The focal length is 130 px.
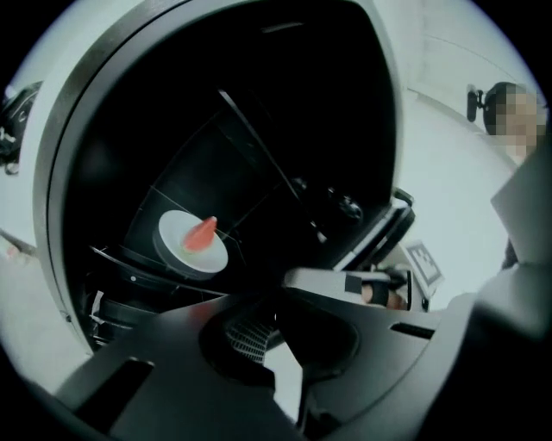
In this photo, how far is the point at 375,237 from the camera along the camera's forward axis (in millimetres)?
230

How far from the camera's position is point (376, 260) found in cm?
22.8

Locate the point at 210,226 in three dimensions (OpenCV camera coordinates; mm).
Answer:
(-128, 11, 231)

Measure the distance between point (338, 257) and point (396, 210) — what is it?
0.542 feet

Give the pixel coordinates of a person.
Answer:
(510, 111)

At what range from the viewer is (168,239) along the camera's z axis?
18.0cm

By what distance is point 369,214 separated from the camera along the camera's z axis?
247mm

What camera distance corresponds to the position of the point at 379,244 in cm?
22.3

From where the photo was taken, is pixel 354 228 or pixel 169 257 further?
pixel 354 228

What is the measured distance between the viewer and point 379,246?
223 mm

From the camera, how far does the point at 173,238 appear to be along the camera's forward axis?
0.194 m

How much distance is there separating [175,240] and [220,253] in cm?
10.5

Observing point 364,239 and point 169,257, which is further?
point 364,239

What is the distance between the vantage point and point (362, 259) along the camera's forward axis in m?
0.229

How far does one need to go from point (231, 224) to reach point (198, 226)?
0.250 meters

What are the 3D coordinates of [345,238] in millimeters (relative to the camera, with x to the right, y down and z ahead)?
(145, 36, 259)

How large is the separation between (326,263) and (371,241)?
0.104 metres
